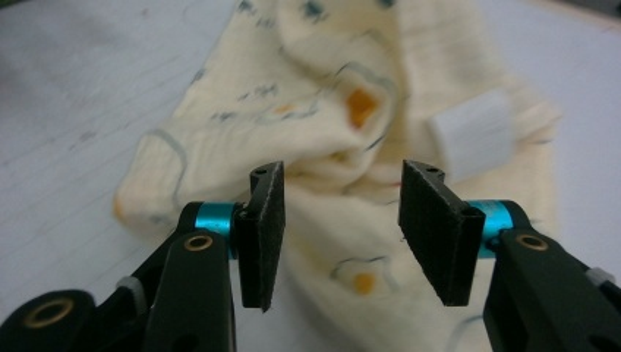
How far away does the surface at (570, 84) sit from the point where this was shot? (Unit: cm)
22.7

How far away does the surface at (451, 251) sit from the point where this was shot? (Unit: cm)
7.4

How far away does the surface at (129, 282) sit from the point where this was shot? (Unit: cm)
6.0

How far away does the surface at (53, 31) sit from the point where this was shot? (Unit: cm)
25.5

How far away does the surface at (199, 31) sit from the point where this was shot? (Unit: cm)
25.8

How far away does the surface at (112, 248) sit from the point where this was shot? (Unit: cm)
15.6

